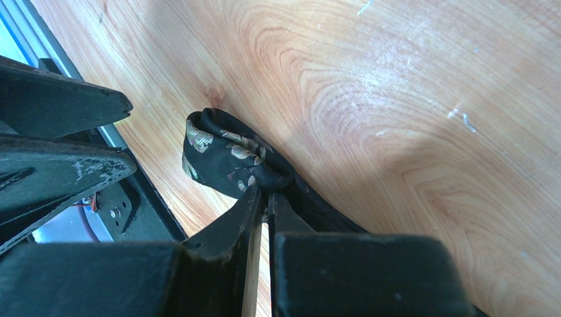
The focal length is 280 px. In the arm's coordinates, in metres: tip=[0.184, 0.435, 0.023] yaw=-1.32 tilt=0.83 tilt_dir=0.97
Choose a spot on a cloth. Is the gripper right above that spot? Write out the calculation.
Cloth: pixel (232, 162)
Going straight down, the gripper lands at: (276, 185)
Gap right in the image ≈ -0.012 m
Gap up in the image ≈ 0.018 m
Image right, in the arm's axes = (cos(yaw), sin(yaw)) = (cos(-1.32), sin(-1.32)) = (0.248, -0.969)
Image up, in the arm's axes = (-sin(yaw), cos(yaw)) = (0.969, 0.248)
Move = gap right × image right + gap up × image up = -0.012 × (0.248, -0.969) + 0.018 × (0.969, 0.248) = (0.014, 0.016) m
New position = tip + move = (0.184, 0.435) + (0.014, 0.016) = (0.198, 0.451) m
Length of the move = √(0.014² + 0.016²) = 0.021 m
Lined up (within 0.02 m)? 0.021 ≥ 0.02, so no
